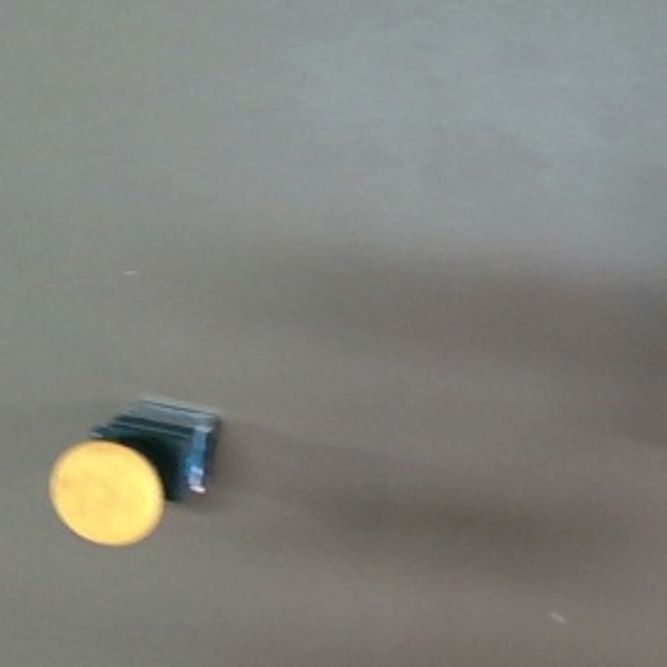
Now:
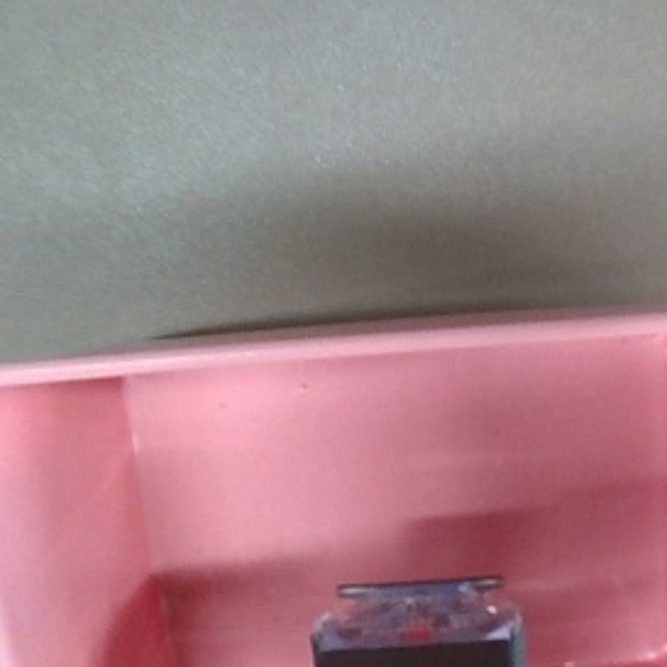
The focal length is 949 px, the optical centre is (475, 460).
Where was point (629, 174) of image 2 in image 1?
out of view
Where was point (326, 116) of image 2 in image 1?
out of view
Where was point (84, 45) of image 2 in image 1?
out of view
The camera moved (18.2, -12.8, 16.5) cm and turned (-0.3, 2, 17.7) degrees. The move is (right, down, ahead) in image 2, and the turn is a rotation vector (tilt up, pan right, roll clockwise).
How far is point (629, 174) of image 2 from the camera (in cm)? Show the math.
Same point in image 1: out of view, so can't triangulate
Estimated depth ~ 21.5 cm
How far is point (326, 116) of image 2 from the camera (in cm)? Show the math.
Same point in image 1: out of view, so can't triangulate
Estimated depth ~ 20.6 cm
